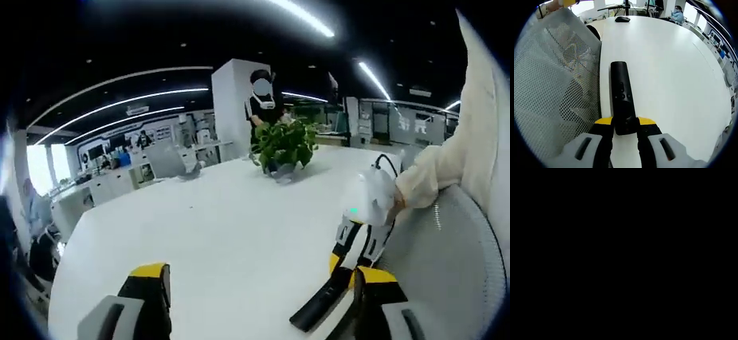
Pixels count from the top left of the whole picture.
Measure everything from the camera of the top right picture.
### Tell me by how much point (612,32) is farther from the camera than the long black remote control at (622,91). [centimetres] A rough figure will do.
approx. 14 centimeters

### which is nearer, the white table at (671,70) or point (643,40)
the white table at (671,70)

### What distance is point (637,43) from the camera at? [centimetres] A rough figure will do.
approx. 23 centimeters

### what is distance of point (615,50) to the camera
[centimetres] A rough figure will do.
approx. 21 centimeters

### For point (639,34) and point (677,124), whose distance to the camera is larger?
point (639,34)

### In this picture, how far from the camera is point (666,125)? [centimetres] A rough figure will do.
approx. 12 centimeters

